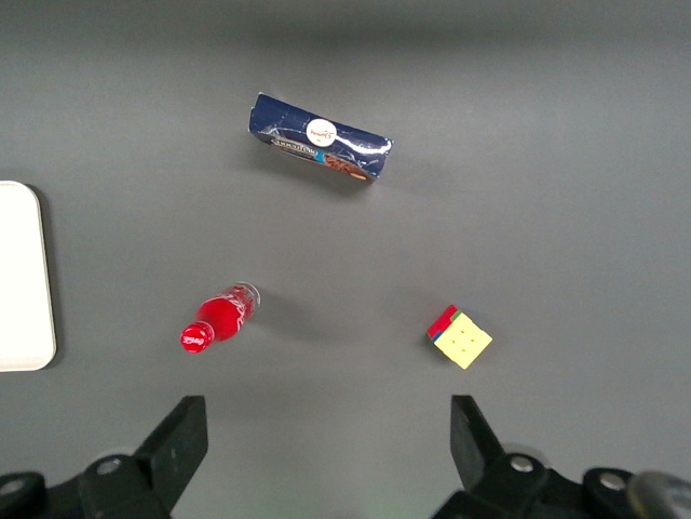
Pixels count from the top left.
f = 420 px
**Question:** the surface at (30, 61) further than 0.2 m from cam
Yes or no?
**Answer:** Yes.

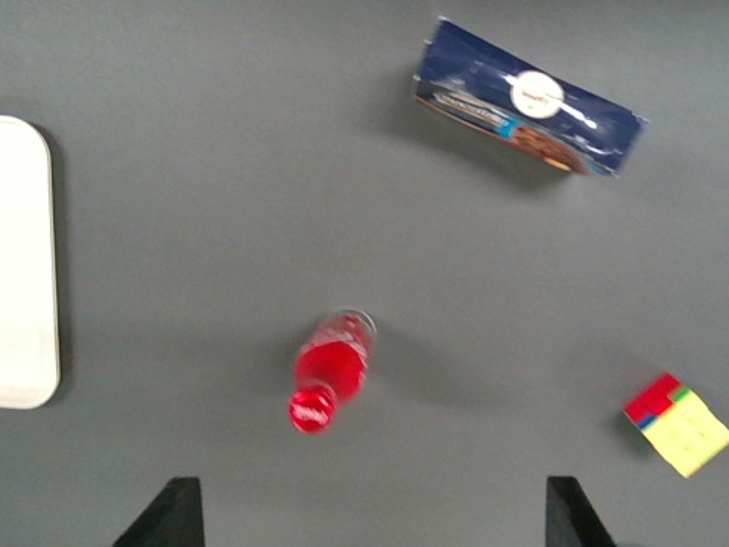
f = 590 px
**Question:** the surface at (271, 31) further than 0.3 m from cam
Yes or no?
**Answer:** Yes.

